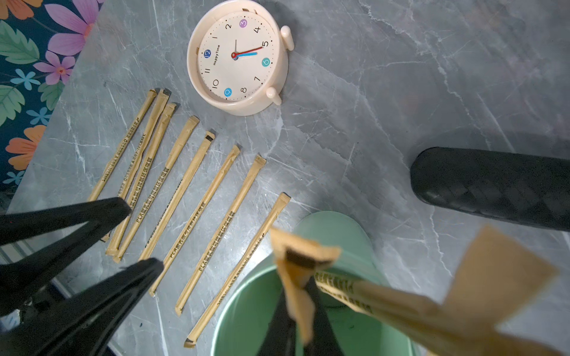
Q1. How far off is the clock from the fingertips in each gripper direction (meters)?
A1. 0.072 left, 0.109 up and 0.225 forward

